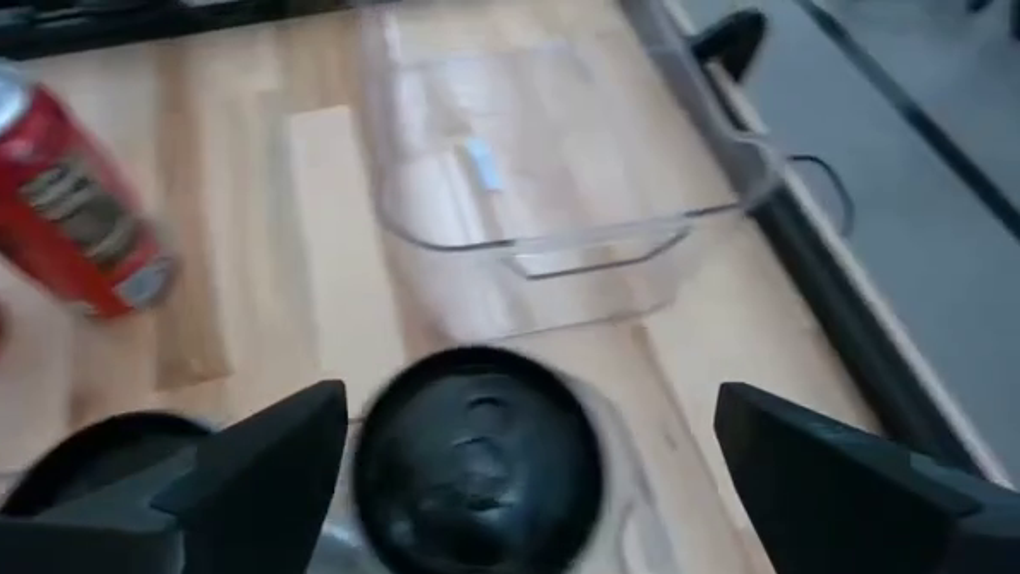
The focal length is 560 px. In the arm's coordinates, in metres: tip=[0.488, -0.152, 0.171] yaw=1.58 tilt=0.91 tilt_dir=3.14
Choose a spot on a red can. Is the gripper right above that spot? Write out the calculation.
Red can: pixel (19, 173)
Where the gripper would land: (497, 546)
Gap right in the picture ≈ -0.191 m
Gap up in the picture ≈ 0.120 m
Picture right, in the arm's axes = (cos(yaw), sin(yaw)) = (cos(1.58), sin(1.58)) = (-0.009, 1.000)
Picture up, in the arm's axes = (-sin(yaw), cos(yaw)) = (-1.000, -0.009)
Move = gap right × picture right + gap up × picture up = -0.191 × (-0.009, 1.000) + 0.120 × (-1.000, -0.009) = (-0.118, -0.192) m
Goal = tip + move = (0.488, -0.152) + (-0.118, -0.192) = (0.370, -0.344) m
Distance to move = √((-0.118)² + (-0.192)²) = 0.225 m
Lined up (within 0.02 m)? 0.225 ≥ 0.02, so no
